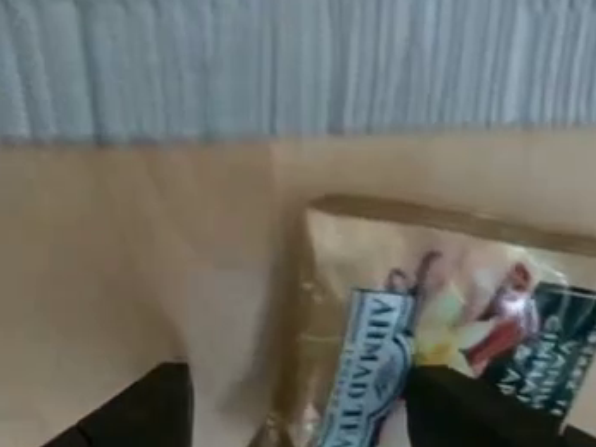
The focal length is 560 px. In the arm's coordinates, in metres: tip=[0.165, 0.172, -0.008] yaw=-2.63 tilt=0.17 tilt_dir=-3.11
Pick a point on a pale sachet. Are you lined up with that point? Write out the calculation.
Pale sachet: pixel (449, 358)
Spot straight below the gripper: (297, 375)
Gap right in the image ≈ 0.023 m
Gap up in the image ≈ 0.010 m
Image right, in the arm's axes = (cos(yaw), sin(yaw)) = (cos(-2.63), sin(-2.63)) = (-0.872, -0.490)
Image up, in the arm's axes = (-sin(yaw), cos(yaw)) = (0.490, -0.872)
Move = gap right × image right + gap up × image up = 0.023 × (-0.872, -0.490) + 0.010 × (0.490, -0.872) = (-0.015, -0.020) m
Goal = tip + move = (0.165, 0.172) + (-0.015, -0.020) = (0.150, 0.152) m
Distance to move = √((-0.015)² + (-0.020)²) = 0.025 m
Lined up (within 0.02 m)? 0.025 ≥ 0.02, so no
